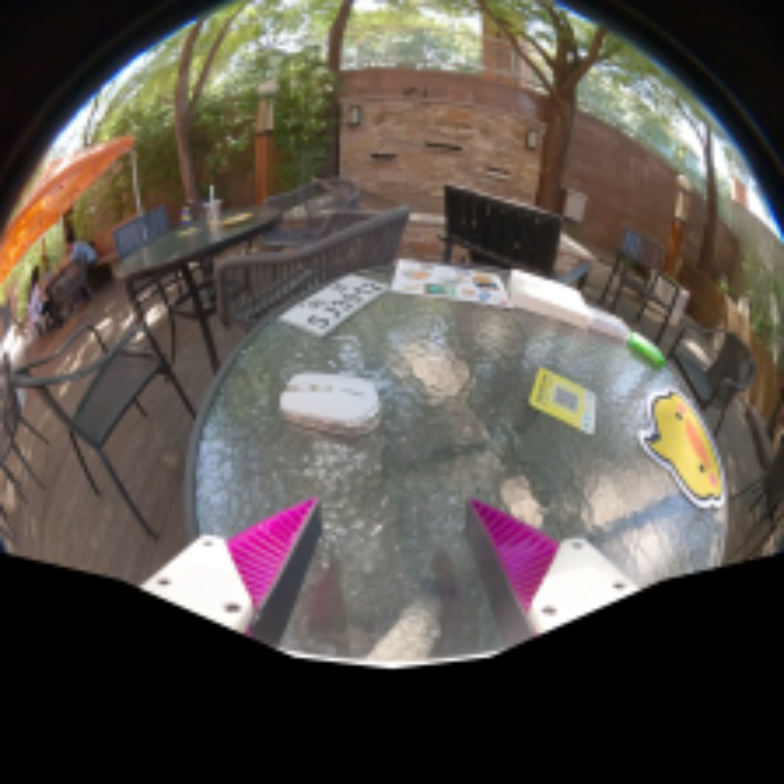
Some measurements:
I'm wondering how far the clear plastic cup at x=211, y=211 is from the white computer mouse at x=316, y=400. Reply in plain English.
Around 121.4 cm, point to point.
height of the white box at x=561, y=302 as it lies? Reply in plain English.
It's 3.1 cm tall.
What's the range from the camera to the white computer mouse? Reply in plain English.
27.8 cm or so.
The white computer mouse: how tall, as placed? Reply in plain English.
It's 2.4 cm tall.
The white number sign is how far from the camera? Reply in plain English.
Its depth is about 44.2 cm.
